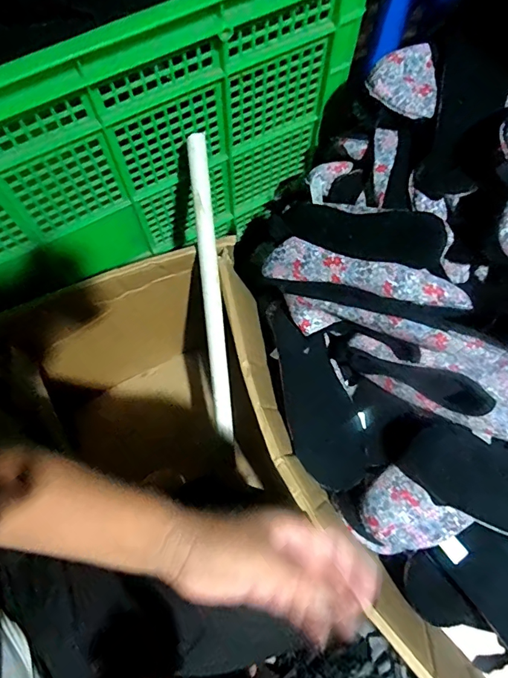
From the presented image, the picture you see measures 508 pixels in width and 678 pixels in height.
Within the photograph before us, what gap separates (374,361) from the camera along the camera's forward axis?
59.0 cm

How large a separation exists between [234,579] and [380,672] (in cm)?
42.4

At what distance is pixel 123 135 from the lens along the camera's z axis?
1.767ft

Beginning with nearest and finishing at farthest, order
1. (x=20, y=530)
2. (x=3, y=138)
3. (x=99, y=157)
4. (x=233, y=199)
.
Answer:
(x=20, y=530), (x=3, y=138), (x=99, y=157), (x=233, y=199)

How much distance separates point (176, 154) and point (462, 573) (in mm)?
646

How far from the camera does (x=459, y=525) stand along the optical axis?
0.547 metres

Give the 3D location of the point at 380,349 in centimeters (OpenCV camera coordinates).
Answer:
(16.1, 1.2, 59.7)

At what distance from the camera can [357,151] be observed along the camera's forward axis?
2.076 ft

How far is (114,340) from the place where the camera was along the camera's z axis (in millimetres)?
710

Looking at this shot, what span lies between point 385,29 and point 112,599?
73.6 cm

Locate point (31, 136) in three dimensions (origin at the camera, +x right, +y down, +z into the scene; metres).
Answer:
(-0.245, -0.223, 0.479)

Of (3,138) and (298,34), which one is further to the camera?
(298,34)

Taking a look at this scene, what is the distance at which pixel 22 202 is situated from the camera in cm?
54.5

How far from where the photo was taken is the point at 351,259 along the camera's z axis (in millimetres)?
543

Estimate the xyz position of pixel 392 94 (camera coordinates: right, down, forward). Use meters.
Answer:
(0.163, -0.293, 0.544)

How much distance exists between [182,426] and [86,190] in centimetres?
41.7

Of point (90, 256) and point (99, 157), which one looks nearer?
point (99, 157)

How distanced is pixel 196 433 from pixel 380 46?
25.58 inches

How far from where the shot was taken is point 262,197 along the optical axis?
0.797m

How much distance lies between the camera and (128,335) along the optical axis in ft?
2.345

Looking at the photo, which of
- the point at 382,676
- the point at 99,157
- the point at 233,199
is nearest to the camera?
the point at 99,157

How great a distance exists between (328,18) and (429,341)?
40.6cm

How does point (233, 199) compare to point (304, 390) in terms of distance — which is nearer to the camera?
point (304, 390)
